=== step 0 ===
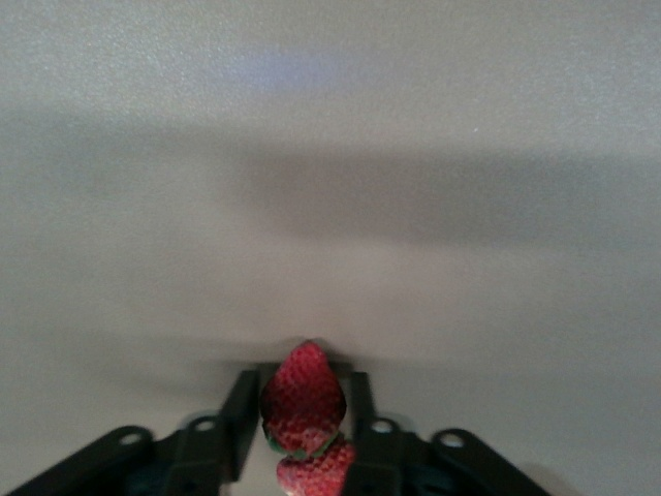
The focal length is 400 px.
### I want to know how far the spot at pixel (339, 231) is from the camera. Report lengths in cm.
around 14.1 centimetres

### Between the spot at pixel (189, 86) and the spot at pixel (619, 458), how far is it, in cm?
around 22.3 centimetres

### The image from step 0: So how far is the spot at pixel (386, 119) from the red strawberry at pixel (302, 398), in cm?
around 10.0 centimetres

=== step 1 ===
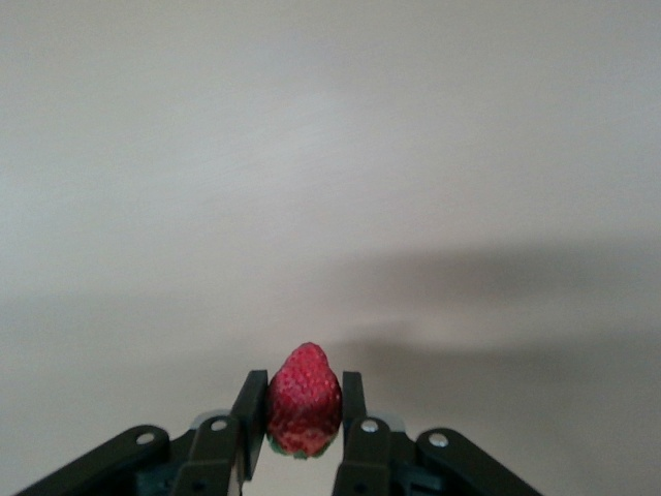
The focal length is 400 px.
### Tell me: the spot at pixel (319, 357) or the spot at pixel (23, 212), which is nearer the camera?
the spot at pixel (319, 357)

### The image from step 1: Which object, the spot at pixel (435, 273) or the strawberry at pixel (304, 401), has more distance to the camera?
the spot at pixel (435, 273)

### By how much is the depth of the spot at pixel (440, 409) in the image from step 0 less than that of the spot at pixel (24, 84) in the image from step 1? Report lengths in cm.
8.1 centimetres

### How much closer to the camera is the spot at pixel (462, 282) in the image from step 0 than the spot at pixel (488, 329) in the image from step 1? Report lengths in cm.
7.0 centimetres

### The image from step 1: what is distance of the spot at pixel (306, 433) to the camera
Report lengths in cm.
around 13.7 centimetres

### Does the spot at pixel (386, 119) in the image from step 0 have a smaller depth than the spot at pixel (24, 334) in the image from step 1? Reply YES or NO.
YES

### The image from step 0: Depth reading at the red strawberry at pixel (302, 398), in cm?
around 14.2 centimetres

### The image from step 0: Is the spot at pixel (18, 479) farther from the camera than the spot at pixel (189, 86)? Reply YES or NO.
YES

